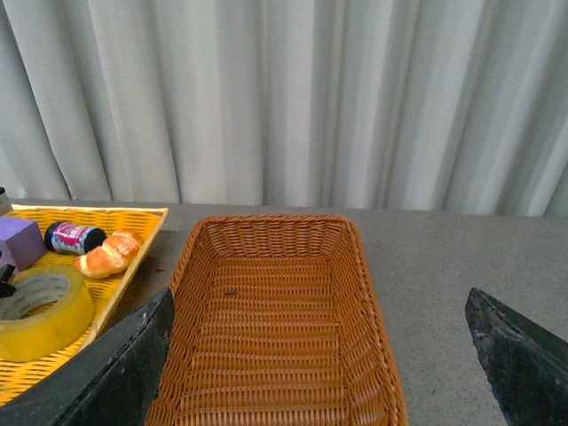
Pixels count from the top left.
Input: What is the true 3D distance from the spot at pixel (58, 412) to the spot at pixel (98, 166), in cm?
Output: A string stretched from the spot at pixel (58, 412) to the spot at pixel (98, 166) would measure 75.3 centimeters.
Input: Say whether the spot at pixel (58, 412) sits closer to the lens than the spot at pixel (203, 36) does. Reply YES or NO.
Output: YES
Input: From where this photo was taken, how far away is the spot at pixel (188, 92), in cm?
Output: Relative to the camera, the spot at pixel (188, 92) sits at a depth of 62.9 centimeters.
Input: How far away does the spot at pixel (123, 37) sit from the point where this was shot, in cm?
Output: The picture puts the spot at pixel (123, 37) at a depth of 56.1 centimeters.
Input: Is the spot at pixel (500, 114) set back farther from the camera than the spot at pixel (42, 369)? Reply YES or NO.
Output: YES
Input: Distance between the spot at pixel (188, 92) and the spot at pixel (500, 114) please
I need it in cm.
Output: Measured point to point, the spot at pixel (188, 92) and the spot at pixel (500, 114) are 56.1 centimeters apart.
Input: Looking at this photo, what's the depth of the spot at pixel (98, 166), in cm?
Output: The picture puts the spot at pixel (98, 166) at a depth of 71.5 centimeters.
